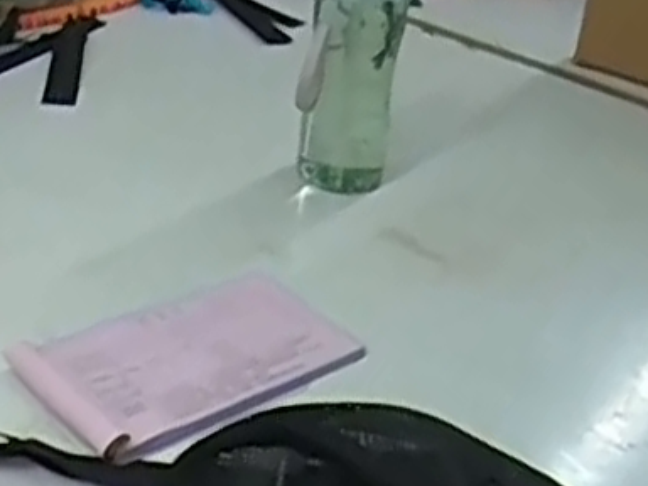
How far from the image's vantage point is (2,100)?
0.951 metres

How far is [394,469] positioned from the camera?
0.501m

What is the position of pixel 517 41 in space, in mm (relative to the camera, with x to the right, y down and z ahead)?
(224, -234, 1285)

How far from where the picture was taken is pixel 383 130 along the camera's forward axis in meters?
0.879

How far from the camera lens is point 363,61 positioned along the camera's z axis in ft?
2.742

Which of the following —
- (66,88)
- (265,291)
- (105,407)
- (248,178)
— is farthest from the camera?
(66,88)

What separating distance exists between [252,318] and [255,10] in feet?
1.869

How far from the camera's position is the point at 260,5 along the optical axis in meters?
1.191

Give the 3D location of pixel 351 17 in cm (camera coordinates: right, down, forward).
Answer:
(2.0, -16.6, 81.0)

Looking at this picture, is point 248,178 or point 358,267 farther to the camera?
point 248,178

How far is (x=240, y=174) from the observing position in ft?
2.872

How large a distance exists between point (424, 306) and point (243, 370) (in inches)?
6.58

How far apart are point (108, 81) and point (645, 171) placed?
51.3cm

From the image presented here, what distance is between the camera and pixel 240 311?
0.698 metres

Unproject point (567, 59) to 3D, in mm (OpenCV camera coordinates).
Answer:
(255, -192, 1160)

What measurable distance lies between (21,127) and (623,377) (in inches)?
20.62

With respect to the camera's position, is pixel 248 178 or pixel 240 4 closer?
pixel 248 178

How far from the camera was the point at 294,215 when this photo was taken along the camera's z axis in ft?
2.859

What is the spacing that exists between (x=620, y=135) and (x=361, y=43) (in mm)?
390

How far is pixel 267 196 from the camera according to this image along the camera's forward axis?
0.872 metres

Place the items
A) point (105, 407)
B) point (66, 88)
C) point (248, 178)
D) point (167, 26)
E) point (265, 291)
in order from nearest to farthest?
point (105, 407) → point (265, 291) → point (248, 178) → point (66, 88) → point (167, 26)

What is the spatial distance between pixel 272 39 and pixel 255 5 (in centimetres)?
8.9

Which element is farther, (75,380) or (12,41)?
(12,41)
